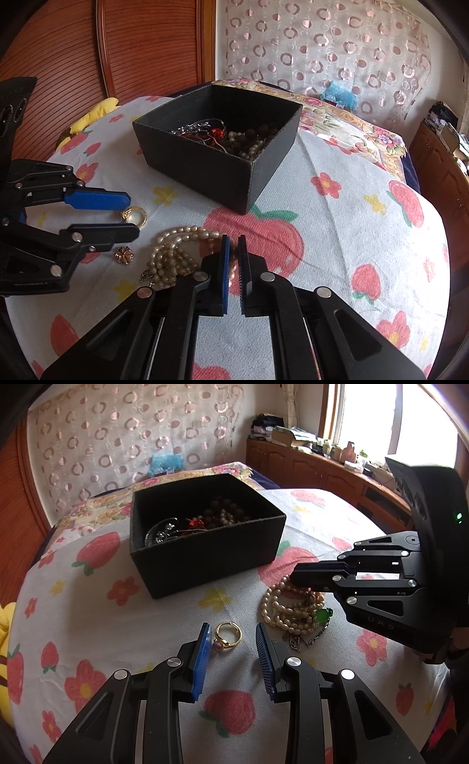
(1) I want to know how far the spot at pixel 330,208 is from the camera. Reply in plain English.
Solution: About 15.2 centimetres from the camera.
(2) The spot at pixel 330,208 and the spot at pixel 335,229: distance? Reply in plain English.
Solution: Approximately 2.4 centimetres.
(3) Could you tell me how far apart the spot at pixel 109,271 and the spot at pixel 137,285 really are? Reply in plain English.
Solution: 2.9 centimetres or so.
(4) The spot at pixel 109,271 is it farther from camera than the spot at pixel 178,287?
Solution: yes
